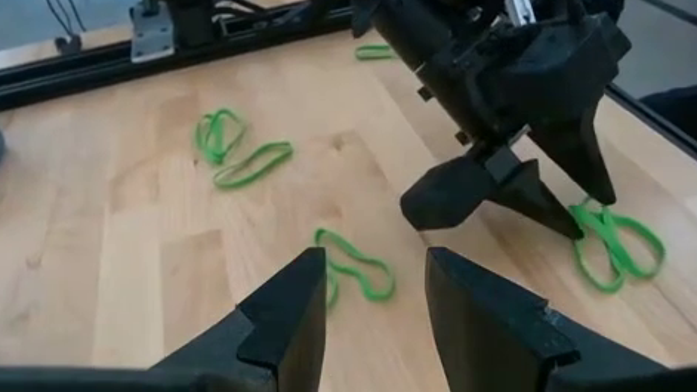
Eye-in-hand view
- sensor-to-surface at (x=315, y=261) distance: 3.8in
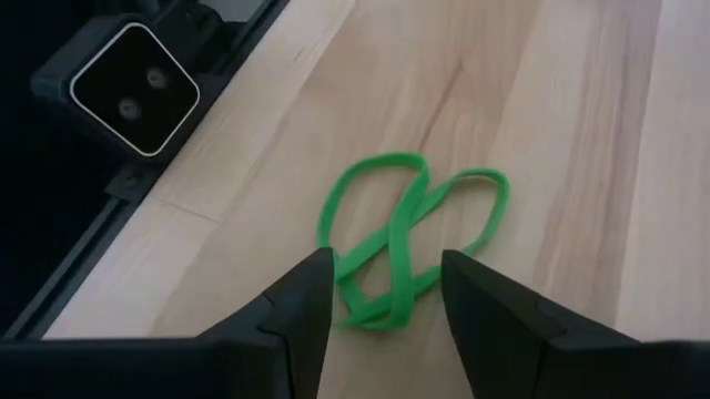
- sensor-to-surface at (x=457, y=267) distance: 3.7in
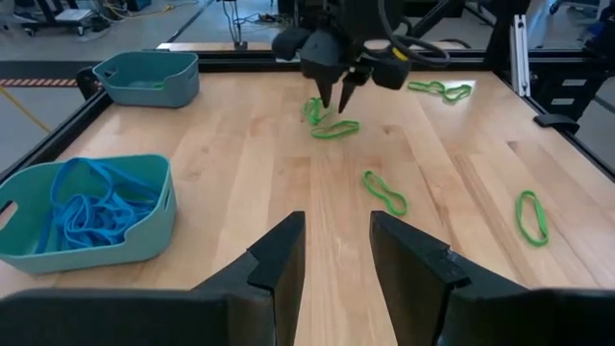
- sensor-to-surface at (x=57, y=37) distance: 135.3in
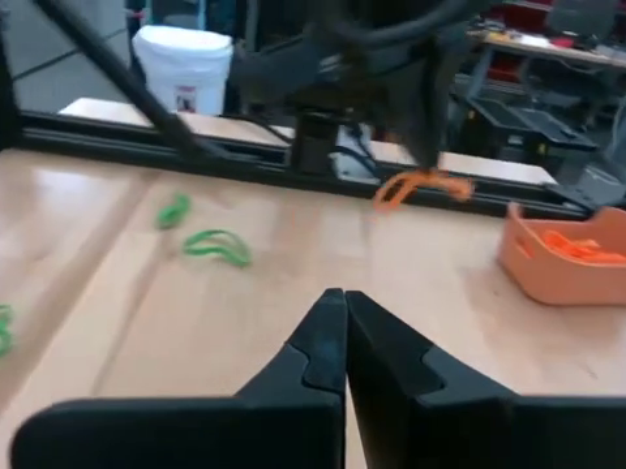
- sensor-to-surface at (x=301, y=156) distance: 19.3in
